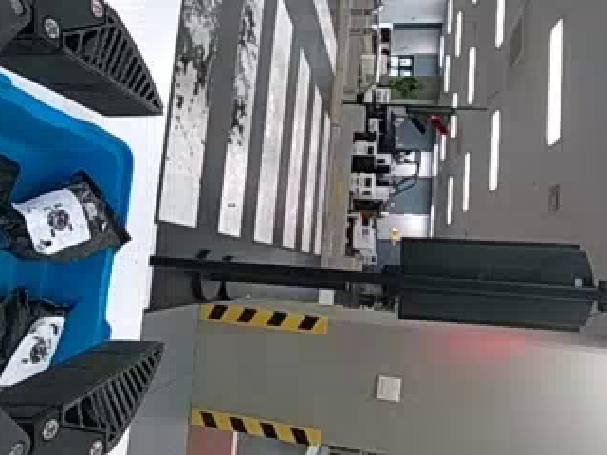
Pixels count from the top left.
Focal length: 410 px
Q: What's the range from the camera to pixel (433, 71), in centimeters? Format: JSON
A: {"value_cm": 994.7}
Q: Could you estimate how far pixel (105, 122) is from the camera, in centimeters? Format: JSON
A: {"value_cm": 54.4}
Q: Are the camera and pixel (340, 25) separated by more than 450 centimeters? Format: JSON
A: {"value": true}
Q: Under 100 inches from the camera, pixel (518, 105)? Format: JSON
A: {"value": false}
